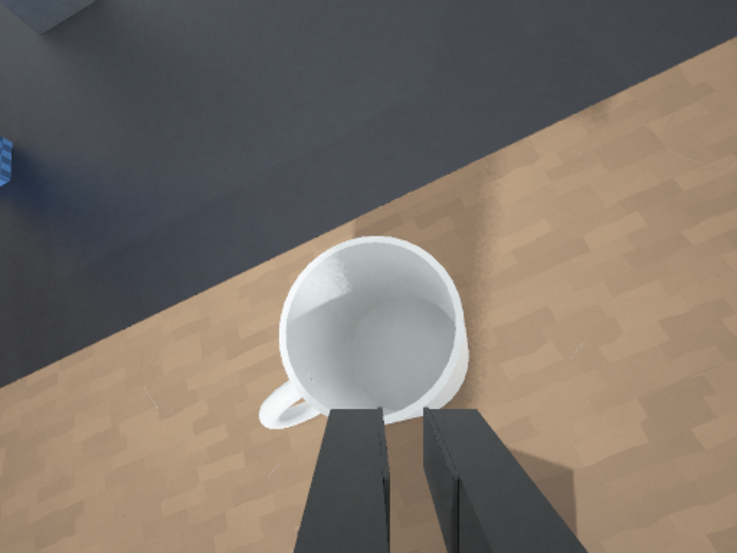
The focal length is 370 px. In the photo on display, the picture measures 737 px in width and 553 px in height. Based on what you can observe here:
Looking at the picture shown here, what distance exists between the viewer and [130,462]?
271 millimetres

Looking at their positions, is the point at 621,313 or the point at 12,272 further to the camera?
the point at 12,272

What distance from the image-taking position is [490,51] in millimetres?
1075

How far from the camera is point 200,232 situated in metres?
1.152

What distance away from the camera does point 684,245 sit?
8.62 inches

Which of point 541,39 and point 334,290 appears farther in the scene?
point 541,39

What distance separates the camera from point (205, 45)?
1.451 m

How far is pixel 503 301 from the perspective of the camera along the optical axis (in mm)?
236

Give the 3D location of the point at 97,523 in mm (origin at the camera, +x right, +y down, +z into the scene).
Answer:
(-193, 176, 263)

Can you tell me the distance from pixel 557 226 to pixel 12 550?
0.455m

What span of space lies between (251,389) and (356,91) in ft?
3.672

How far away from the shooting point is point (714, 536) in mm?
176

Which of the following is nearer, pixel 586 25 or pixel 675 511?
pixel 675 511

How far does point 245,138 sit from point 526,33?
2.984 feet

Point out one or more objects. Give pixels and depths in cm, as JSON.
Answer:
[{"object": "mug", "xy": [369, 334], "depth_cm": 24.9}]

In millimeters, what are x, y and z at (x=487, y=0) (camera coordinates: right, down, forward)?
(366, -848, 1138)

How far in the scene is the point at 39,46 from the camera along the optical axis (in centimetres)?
180.6

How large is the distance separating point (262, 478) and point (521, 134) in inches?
39.22
